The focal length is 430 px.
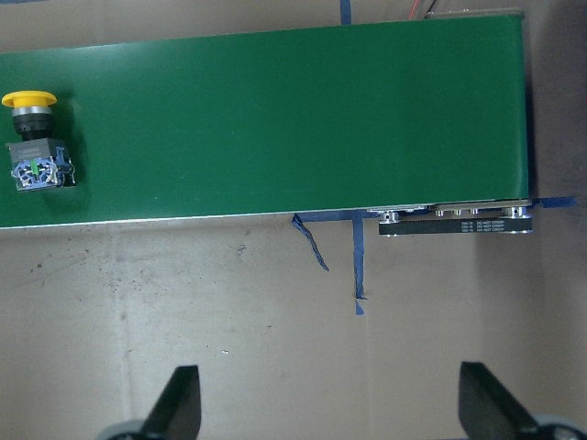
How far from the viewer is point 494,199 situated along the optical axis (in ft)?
1.14

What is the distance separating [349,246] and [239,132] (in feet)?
0.52

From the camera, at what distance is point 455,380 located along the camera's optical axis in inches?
16.95

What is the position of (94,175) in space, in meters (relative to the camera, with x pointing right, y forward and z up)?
(-0.172, 0.364, 0.038)

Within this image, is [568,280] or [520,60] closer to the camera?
[520,60]

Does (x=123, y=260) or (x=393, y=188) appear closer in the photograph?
(x=393, y=188)

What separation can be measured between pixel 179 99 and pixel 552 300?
1.319 ft

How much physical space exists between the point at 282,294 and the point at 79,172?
0.717ft

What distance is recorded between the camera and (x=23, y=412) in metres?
0.45

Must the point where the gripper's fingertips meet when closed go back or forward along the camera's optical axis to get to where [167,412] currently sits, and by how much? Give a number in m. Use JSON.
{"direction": "back", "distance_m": 0.045}

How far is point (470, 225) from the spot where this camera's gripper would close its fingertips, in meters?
0.24

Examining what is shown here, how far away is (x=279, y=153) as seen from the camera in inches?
14.01

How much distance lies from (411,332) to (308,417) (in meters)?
0.14

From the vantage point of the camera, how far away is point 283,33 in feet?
1.15

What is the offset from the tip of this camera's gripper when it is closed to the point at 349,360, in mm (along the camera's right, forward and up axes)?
(44, 274, -86)

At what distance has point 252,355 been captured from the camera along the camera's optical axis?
1.438ft

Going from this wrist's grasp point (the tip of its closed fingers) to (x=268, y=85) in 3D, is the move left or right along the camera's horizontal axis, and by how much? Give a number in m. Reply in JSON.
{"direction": "left", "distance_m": 0.034}

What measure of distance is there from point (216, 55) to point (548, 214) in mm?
347

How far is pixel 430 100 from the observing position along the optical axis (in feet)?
1.14

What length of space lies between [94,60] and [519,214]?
0.38 metres

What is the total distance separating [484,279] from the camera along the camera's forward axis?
0.42m

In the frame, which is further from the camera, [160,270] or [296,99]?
[160,270]

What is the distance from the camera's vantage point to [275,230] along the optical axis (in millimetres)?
431

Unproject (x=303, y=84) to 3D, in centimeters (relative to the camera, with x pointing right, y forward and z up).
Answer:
(0.6, 35.3, 11.2)

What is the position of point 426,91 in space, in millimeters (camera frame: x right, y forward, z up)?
(107, 348, 105)
